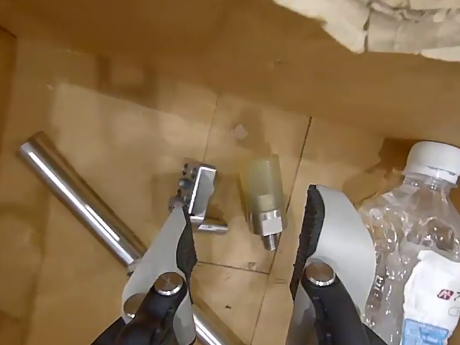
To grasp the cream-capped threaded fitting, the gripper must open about 2.5 cm.
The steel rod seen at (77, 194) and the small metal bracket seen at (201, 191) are 6.7 cm apart.
